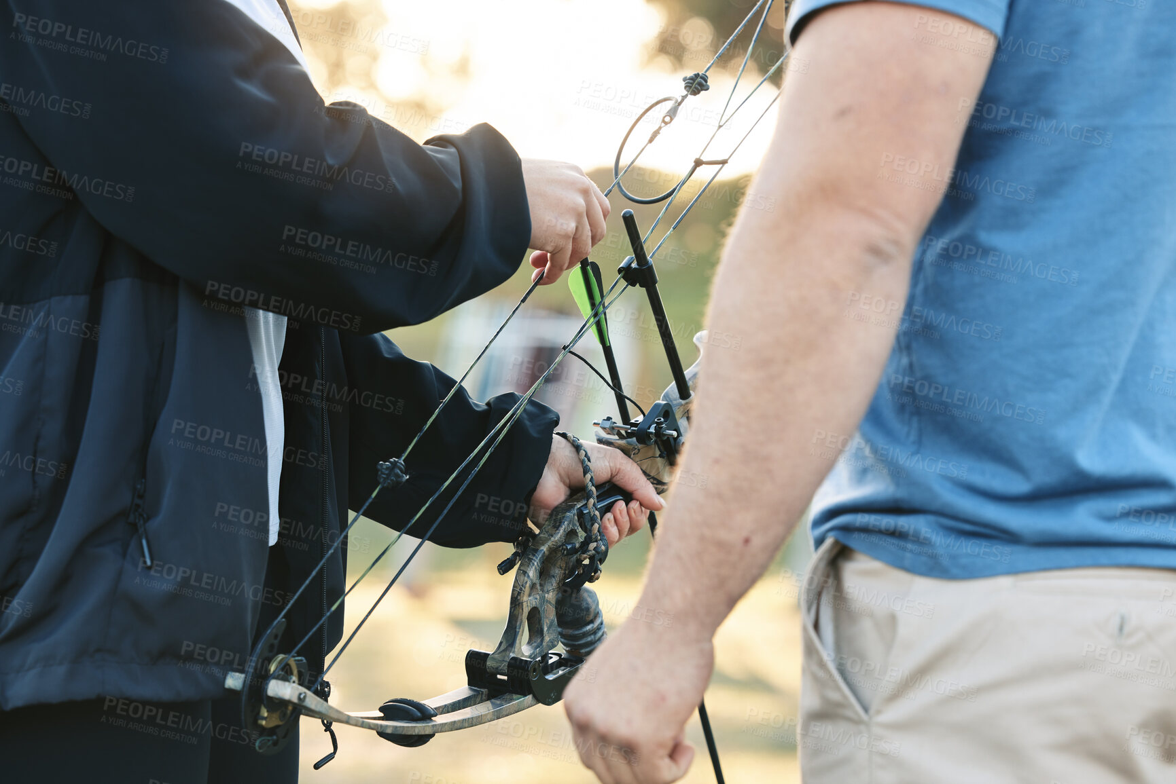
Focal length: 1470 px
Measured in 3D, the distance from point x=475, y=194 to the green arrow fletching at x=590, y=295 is 12.1 inches.
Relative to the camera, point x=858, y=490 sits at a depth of 38.0 inches.
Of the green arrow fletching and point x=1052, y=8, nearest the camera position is point x=1052, y=8.
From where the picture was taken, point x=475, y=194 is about 46.0 inches away.
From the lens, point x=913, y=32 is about 34.4 inches away.
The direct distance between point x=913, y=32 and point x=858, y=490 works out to 11.6 inches.
